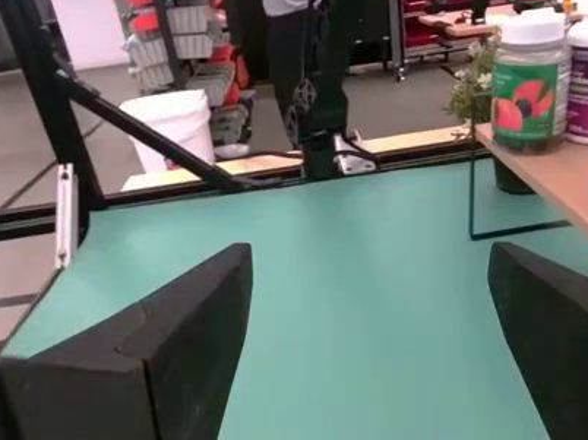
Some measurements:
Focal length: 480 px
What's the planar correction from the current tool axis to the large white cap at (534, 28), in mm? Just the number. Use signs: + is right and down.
[163, -35]

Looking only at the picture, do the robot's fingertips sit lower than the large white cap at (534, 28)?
yes

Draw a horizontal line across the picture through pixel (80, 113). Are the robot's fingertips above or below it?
below

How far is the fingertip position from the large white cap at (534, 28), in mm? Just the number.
354

